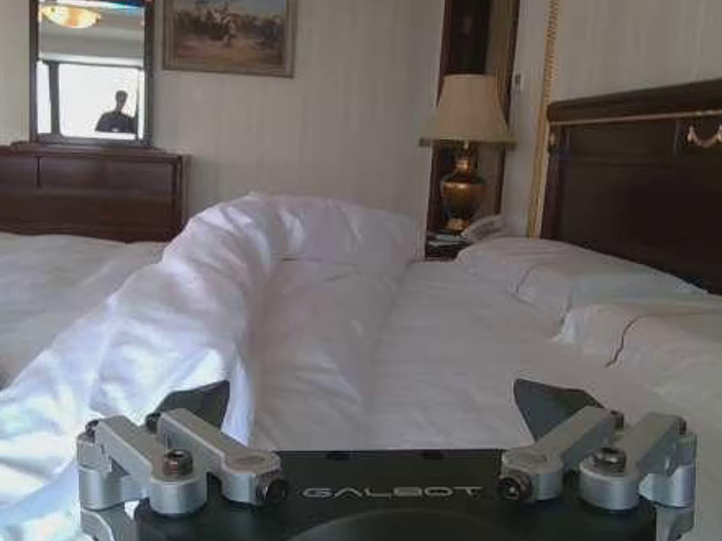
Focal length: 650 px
Prompt: I'd like to know which is nearer the camera: the point at [658, 348] or the point at [45, 400]. Reply in plain English.
Response: Of the point at [658, 348] and the point at [45, 400], the one in front from the camera's view is the point at [45, 400].

Prompt: So how far away from us is the point at [347, 235] in this picture? Reply in plain English.
Response: The estimated depth of the point at [347, 235] from the camera is 4.4ft.

Prompt: Which sits closer to the camera, the point at [69, 271] or the point at [712, 476], in this frame? Reply in plain English.
Response: Out of the point at [69, 271] and the point at [712, 476], closest to the camera is the point at [712, 476].

Prompt: If you measured straight from the point at [712, 476] to the point at [45, 400] with a ruler, what would you get? Reply in plain English.
Response: The straight-line distance between the point at [712, 476] and the point at [45, 400] is 2.6ft.

